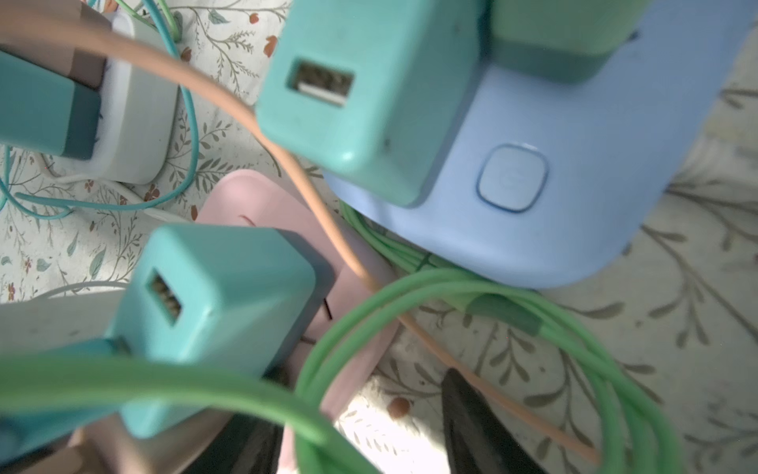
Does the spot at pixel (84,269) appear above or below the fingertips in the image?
Above.

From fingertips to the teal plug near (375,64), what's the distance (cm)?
Approximately 9.2 cm.

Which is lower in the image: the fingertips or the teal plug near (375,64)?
The fingertips.

